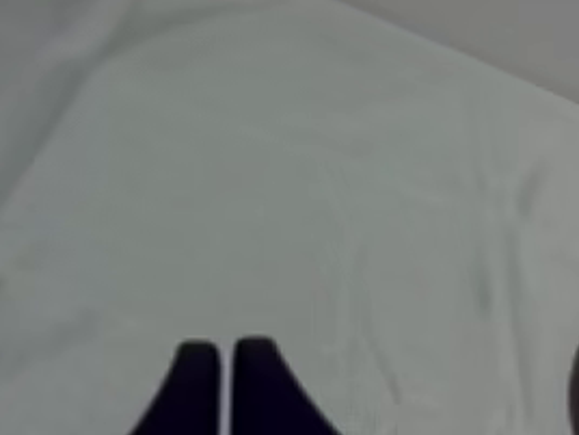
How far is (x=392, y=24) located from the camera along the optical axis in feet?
1.958

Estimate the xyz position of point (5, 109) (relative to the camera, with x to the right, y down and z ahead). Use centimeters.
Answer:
(-14.3, -5.4, 40.4)

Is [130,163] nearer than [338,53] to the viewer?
Yes

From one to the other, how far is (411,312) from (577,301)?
11.2cm

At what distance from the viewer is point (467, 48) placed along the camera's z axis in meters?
0.607

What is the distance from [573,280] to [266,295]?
7.61 inches

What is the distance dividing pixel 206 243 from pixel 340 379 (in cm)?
8.9

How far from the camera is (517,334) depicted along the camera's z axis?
0.415 m

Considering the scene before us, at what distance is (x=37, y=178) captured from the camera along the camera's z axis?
1.243 feet

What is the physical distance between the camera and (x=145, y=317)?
34.6 centimetres

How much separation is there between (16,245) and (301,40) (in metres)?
0.262

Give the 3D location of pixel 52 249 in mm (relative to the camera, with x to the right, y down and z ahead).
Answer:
(-103, 15, 355)

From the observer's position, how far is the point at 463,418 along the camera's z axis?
36.6 cm

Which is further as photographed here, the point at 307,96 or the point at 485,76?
the point at 485,76

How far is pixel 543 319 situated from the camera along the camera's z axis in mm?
429

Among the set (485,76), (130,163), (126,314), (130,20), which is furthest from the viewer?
(485,76)

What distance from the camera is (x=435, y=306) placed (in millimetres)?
409

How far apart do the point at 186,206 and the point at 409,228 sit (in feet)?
0.397

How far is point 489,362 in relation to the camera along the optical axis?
0.394 m

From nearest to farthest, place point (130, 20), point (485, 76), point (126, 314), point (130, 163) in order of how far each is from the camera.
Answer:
point (126, 314), point (130, 163), point (130, 20), point (485, 76)

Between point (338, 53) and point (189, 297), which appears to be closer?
point (189, 297)

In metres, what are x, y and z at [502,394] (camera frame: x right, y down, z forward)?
(0.102, 0.084, 0.383)

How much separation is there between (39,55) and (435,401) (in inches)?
10.89
